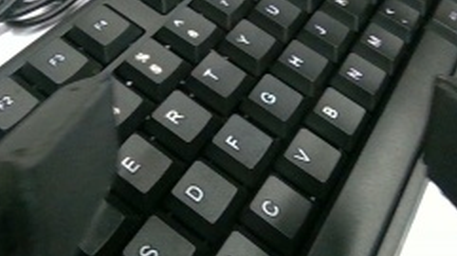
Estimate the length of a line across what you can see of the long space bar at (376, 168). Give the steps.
Physical size ≈ 1.6 cm
Opposite edges: (359, 159), (404, 183)
Size in pixels = √((404 − 359)² + (183 − 159)²) = 51 px
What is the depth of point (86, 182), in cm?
7.5
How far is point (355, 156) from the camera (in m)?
0.130
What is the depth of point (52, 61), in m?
0.126
